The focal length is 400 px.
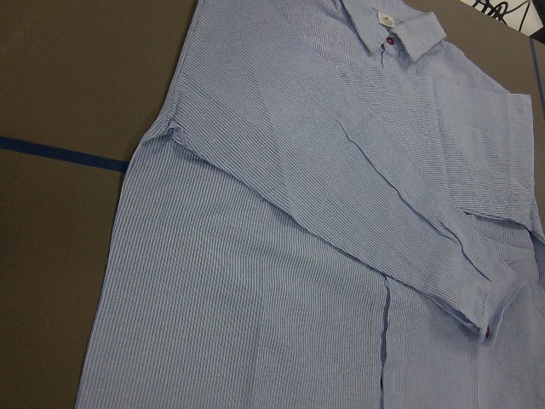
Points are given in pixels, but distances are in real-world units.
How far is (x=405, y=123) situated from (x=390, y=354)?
0.274 meters

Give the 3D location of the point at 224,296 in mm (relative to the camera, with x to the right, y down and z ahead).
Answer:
(-41, 77, 337)

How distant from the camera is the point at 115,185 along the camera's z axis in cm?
32.9

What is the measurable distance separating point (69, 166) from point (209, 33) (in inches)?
7.88

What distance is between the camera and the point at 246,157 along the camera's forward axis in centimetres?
38.4

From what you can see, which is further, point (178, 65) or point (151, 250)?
point (178, 65)

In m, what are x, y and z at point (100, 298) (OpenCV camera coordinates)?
(-0.130, 0.069, 0.299)

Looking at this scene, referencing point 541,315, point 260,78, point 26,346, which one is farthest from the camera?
point 541,315

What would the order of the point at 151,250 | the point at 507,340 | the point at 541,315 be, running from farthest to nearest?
1. the point at 541,315
2. the point at 507,340
3. the point at 151,250

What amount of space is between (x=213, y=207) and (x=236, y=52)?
17.5 centimetres

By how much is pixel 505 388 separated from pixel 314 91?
1.286 feet

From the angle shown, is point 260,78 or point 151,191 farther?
point 260,78

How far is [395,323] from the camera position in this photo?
401 millimetres

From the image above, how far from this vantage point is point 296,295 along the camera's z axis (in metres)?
0.365

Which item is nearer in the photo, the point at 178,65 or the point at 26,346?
the point at 26,346

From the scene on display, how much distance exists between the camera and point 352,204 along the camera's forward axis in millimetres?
423

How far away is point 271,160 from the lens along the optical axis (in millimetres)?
395

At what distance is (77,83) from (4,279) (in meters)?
0.170

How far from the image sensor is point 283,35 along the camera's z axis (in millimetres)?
452

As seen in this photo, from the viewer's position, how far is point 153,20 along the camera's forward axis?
0.388 metres

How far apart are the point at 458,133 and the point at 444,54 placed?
13.1 cm

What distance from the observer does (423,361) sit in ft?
1.321

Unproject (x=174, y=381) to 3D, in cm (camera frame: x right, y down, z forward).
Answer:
(-7.5, 13.4, 30.3)
